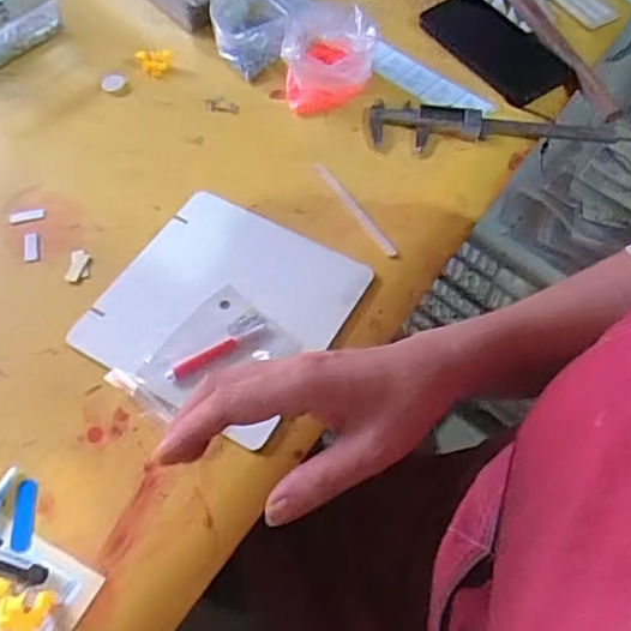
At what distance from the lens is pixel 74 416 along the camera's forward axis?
49.2 centimetres

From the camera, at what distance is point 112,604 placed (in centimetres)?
42.4

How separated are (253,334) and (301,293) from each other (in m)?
0.053

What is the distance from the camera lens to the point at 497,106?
0.649 meters

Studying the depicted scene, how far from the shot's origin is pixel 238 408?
1.132 feet

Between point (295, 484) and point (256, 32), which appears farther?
point (256, 32)

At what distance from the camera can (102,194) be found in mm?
600

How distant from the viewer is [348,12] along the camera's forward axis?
0.673m

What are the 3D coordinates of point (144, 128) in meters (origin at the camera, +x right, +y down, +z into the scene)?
(-0.164, -0.179, 0.646)

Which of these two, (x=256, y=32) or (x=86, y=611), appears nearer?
(x=86, y=611)

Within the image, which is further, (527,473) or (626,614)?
(527,473)

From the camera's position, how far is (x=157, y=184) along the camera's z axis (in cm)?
61.0

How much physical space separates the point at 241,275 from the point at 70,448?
0.183 meters

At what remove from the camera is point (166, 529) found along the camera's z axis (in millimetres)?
445

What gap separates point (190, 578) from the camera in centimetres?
43.8

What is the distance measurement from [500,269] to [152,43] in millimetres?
447

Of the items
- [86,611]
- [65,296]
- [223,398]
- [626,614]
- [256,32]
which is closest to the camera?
[626,614]

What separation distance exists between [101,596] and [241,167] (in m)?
0.375

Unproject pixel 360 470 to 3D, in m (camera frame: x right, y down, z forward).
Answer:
(0.023, 0.080, 0.346)

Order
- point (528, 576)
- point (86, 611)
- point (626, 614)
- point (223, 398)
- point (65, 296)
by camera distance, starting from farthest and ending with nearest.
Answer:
point (65, 296) > point (86, 611) > point (223, 398) > point (528, 576) > point (626, 614)

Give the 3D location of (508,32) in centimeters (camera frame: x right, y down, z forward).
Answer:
(20.8, -30.6, 71.8)

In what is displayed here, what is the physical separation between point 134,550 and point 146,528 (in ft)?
0.049

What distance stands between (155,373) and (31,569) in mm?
150
